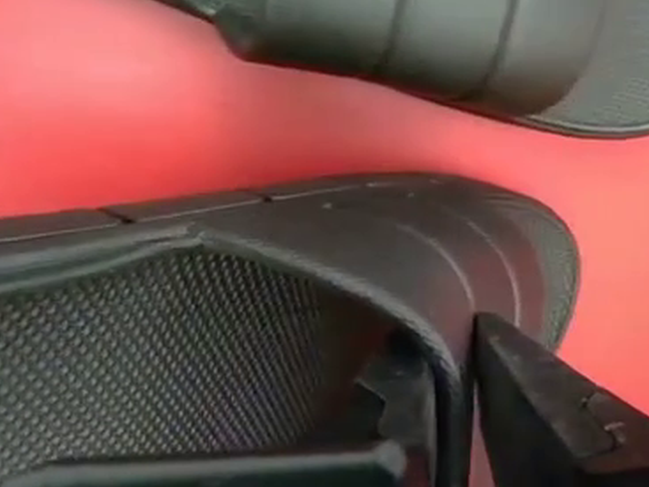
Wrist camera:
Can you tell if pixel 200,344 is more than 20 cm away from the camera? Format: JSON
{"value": false}

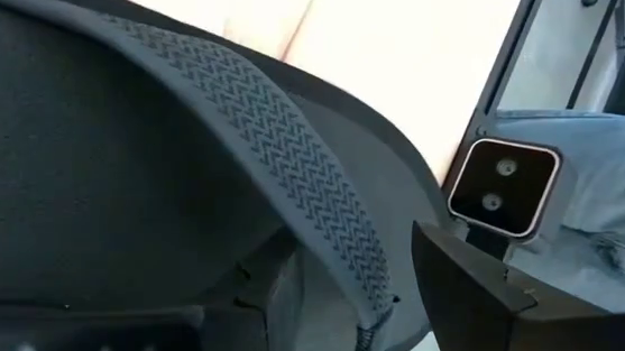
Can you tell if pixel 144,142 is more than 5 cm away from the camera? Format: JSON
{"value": true}

